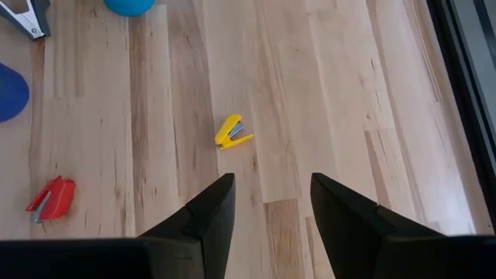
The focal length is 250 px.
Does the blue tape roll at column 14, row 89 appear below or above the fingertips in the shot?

Above

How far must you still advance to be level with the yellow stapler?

0.160 m

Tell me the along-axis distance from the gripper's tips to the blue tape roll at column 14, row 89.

0.153 m

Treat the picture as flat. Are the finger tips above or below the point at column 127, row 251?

Above

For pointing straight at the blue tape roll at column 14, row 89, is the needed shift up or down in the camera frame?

Up

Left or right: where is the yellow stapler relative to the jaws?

Left

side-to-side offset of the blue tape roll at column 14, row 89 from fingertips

Left by 0.249 m

